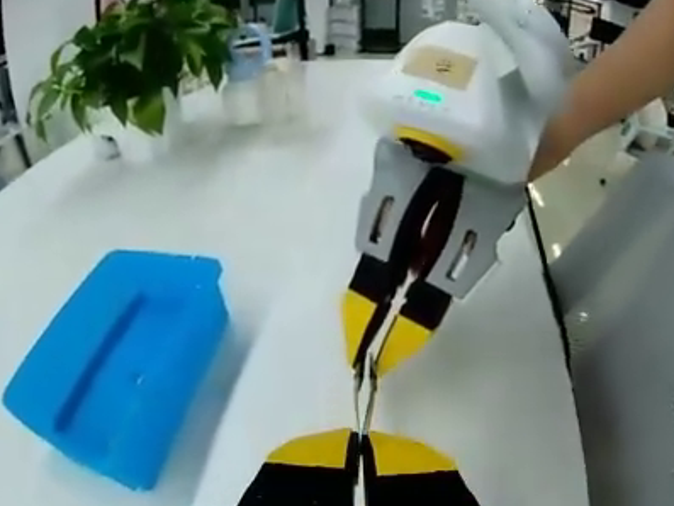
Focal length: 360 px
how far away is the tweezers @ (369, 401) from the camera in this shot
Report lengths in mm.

201 mm

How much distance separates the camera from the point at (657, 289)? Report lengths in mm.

179 mm

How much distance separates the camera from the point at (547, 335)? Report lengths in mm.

240 mm

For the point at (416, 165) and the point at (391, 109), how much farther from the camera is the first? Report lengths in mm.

59 mm

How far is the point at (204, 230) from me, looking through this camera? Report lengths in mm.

382 mm

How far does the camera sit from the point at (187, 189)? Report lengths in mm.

468 mm

